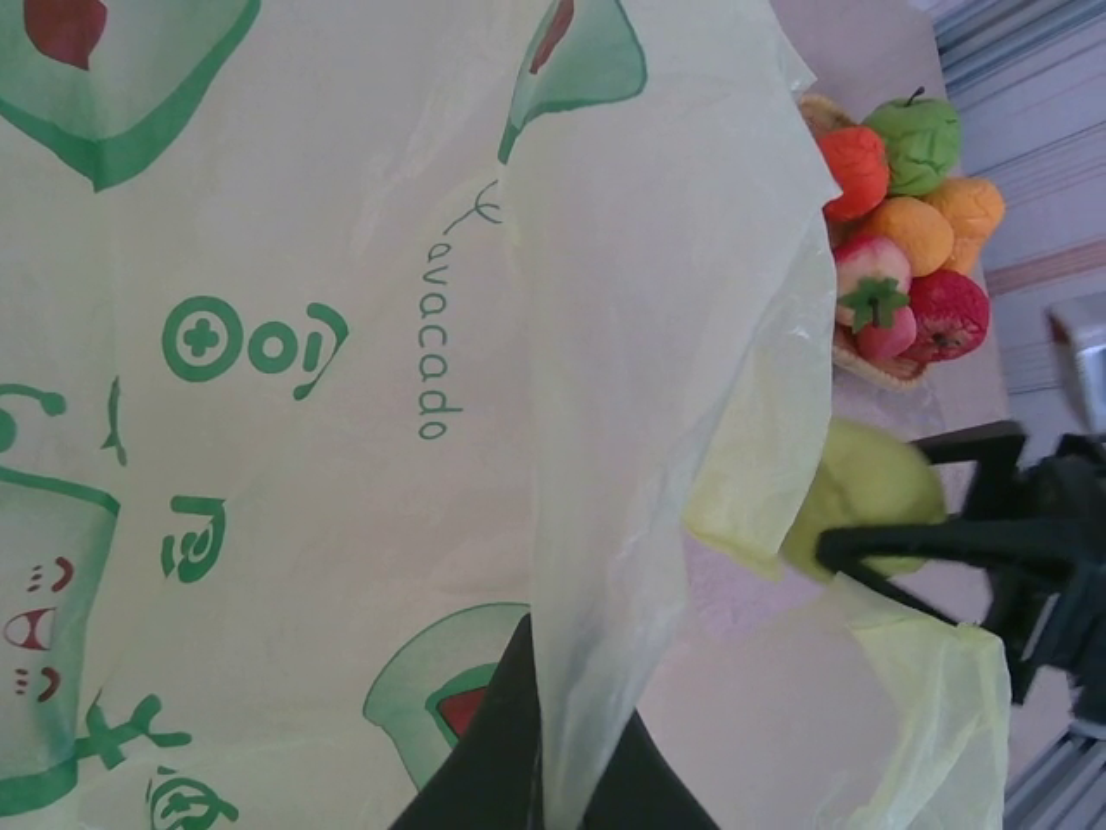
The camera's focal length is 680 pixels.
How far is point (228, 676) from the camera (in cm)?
23.8
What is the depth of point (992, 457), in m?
0.27
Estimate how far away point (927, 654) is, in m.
0.20
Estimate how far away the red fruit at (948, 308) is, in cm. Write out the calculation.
True size ≈ 6.3 cm
Opposite edges: (943, 361), (953, 271)
Apparent size = √((953 − 943)² + (361 − 271)²) = 91 px
Depth = focal length × true size ÷ apparent size = 680 × 6.3 ÷ 91 = 47.1 cm
